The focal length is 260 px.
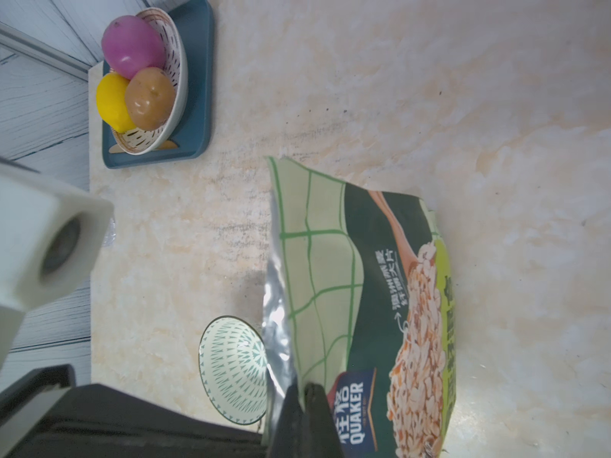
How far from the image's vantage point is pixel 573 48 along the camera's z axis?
0.644 feet

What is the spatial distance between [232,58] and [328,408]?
42.3cm

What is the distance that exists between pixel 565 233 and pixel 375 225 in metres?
0.176

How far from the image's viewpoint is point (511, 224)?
0.212m

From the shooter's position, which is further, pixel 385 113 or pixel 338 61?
pixel 338 61

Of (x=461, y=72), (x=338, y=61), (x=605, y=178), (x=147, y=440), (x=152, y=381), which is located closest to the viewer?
(x=147, y=440)

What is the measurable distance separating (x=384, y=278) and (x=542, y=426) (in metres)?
0.209

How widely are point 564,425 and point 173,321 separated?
0.504 m

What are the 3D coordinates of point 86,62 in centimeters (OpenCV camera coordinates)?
(-46.1, -32.7, 57.0)

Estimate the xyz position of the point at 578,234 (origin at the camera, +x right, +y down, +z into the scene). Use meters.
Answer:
(0.209, 0.004, 0.190)

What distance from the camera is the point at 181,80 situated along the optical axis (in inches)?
14.52

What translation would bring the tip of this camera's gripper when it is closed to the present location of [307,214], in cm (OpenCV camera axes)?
(-0.2, -6.0, 0.9)

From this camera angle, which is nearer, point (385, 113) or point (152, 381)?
point (385, 113)

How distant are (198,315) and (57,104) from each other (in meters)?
0.546

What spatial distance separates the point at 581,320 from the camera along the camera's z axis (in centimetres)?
18.7

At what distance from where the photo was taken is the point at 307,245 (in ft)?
0.324

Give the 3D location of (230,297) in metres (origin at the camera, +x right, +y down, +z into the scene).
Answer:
(-0.111, 0.095, 0.380)

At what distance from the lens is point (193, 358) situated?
41.8cm

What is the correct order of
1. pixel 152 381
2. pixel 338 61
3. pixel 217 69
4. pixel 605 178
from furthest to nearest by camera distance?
pixel 152 381, pixel 217 69, pixel 338 61, pixel 605 178

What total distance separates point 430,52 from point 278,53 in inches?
7.30

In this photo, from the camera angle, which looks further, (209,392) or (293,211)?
(209,392)

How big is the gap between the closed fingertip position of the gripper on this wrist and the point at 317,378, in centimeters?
0.5

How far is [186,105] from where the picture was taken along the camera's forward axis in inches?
16.19

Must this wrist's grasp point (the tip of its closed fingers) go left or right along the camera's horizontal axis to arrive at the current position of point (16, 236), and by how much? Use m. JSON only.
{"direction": "left", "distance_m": 0.064}

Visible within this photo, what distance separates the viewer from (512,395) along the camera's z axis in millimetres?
207

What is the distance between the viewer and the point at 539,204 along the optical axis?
20.3 cm

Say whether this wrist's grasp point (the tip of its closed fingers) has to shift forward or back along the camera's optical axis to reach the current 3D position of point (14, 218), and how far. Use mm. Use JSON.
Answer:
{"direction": "back", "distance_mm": 37}
